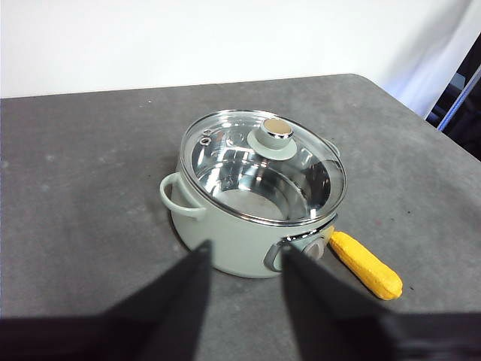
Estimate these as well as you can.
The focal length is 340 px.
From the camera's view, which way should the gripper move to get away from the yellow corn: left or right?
Left.
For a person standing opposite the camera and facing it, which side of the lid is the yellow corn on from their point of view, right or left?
Left.
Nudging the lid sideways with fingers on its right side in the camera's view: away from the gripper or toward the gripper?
Toward the gripper.
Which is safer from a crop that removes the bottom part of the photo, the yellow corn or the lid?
The lid.
